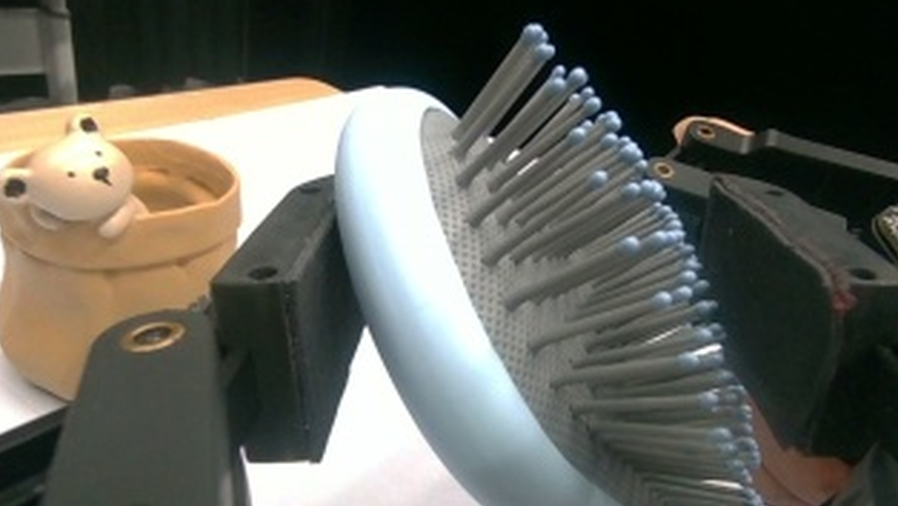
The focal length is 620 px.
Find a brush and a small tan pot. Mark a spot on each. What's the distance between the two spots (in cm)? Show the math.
Brush: pixel (530, 284), depth ≈ 8.9 cm
Small tan pot: pixel (84, 281), depth ≈ 20.4 cm
Offset across the image ≈ 14.3 cm
Depth offset = 20.4 − 8.9 = 11.5 cm
Total distance = √(offset across the image² + depth offset²) = √(14.3² + 11.5²) = 18.4 cm
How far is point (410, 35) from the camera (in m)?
1.48
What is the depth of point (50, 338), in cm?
21.2
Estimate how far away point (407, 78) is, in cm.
151.2
